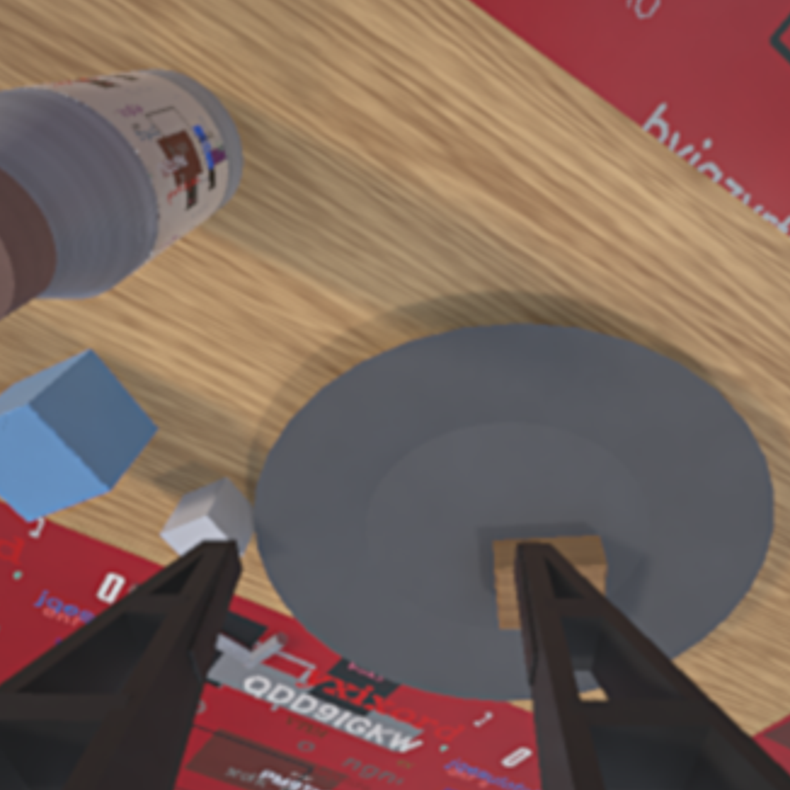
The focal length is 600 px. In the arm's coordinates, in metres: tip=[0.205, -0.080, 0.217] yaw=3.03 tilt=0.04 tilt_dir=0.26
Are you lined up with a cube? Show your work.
Cube: pixel (212, 517)
Spot straight below the gripper: (424, 282)
Error right in the picture ≈ -0.087 m
Error up in the picture ≈ -0.095 m
Picture right, in the arm's axes = (cos(yaw), sin(yaw)) = (cos(3.03), sin(3.03)) = (-0.994, 0.111)
Picture up, in the arm's axes = (-sin(yaw), cos(yaw)) = (-0.111, -0.994)
Move = error right × picture right + error up × picture up = -0.087 × (-0.994, 0.111) + (-0.095) × (-0.111, -0.994) = (0.097, 0.085) m
Goal = tip + move = (0.205, -0.080) + (0.097, 0.085) = (0.302, 0.005) m
Distance to move = √(0.097² + 0.085²) = 0.129 m
Lined up (within 0.02 m)? 0.129 ≥ 0.02, so no
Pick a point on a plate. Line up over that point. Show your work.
Plate: pixel (507, 464)
Spot straight below the gripper: (424, 282)
Error right in the picture ≈ 0.035 m
Error up in the picture ≈ -0.078 m
Picture right, in the arm's axes = (cos(yaw), sin(yaw)) = (cos(3.03), sin(3.03)) = (-0.994, 0.111)
Picture up, in the arm's axes = (-sin(yaw), cos(yaw)) = (-0.111, -0.994)
Move = error right × picture right + error up × picture up = 0.035 × (-0.994, 0.111) + (-0.078) × (-0.111, -0.994) = (-0.026, 0.081) m
Goal = tip + move = (0.205, -0.080) + (-0.026, 0.081) = (0.179, 0.001) m
Distance to move = √((-0.026)² + 0.081²) = 0.085 m
Lined up already (within 0.02 m)? 0.085 ≥ 0.02, so no
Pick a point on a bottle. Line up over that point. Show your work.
Bottle: pixel (35, 195)
Spot straight below the gripper: (424, 282)
Error right in the picture ≈ -0.067 m
Error up in the picture ≈ 0.049 m
Picture right, in the arm's axes = (cos(yaw), sin(yaw)) = (cos(3.03), sin(3.03)) = (-0.994, 0.111)
Picture up, in the arm's axes = (-sin(yaw), cos(yaw)) = (-0.111, -0.994)
Move = error right × picture right + error up × picture up = -0.067 × (-0.994, 0.111) + 0.049 × (-0.111, -0.994) = (0.061, -0.056) m
Goal = tip + move = (0.205, -0.080) + (0.061, -0.056) = (0.266, -0.136) m
Distance to move = √(0.061² + (-0.056)²) = 0.083 m
Lined up already (within 0.02 m)? 0.083 ≥ 0.02, so no
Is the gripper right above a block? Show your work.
Block: pixel (54, 437)
Spot straight below the gripper: (424, 282)
Error right in the picture ≈ -0.125 m
Error up in the picture ≈ -0.044 m
Picture right, in the arm's axes = (cos(yaw), sin(yaw)) = (cos(3.03), sin(3.03)) = (-0.994, 0.111)
Picture up, in the arm's axes = (-sin(yaw), cos(yaw)) = (-0.111, -0.994)
Move = error right × picture right + error up × picture up = -0.125 × (-0.994, 0.111) + (-0.044) × (-0.111, -0.994) = (0.129, 0.030) m
Goal = tip + move = (0.205, -0.080) + (0.129, 0.030) = (0.334, -0.050) m
Distance to move = √(0.129² + 0.030²) = 0.132 m
Lined up (within 0.02 m)? 0.132 ≥ 0.02, so no
